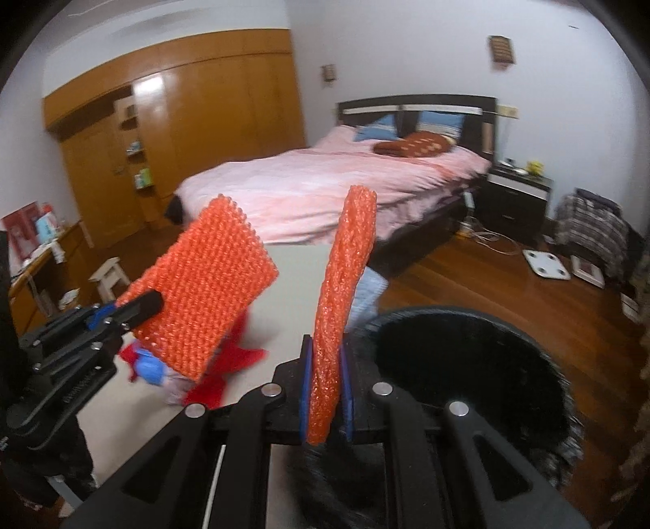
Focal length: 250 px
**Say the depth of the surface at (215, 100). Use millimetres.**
2407 millimetres

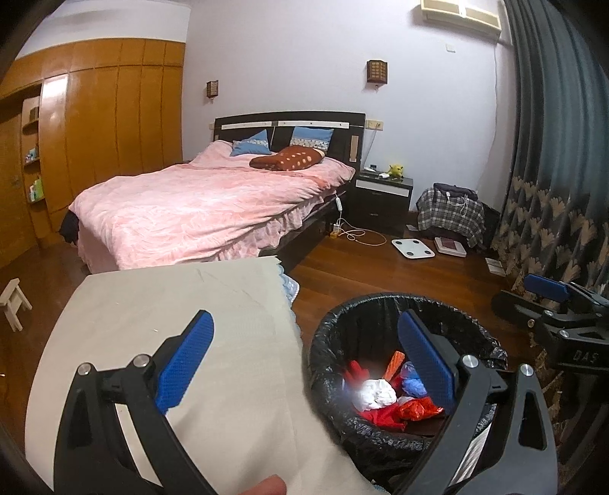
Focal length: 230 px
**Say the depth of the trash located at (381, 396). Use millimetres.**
325 millimetres

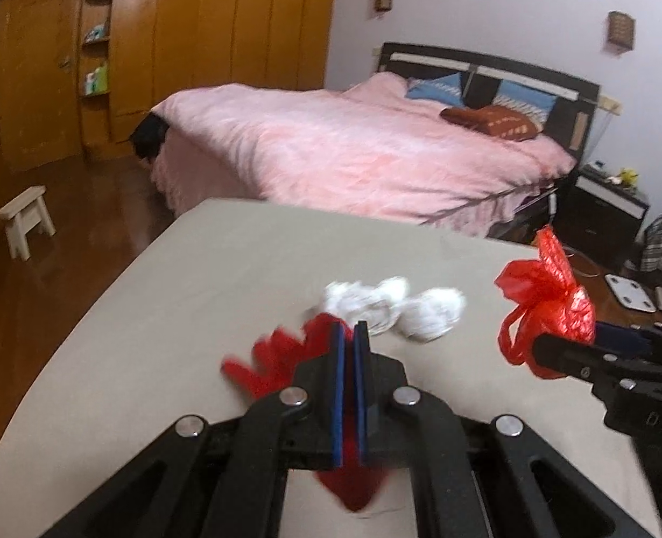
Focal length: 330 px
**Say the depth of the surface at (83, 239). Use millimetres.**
1326 millimetres

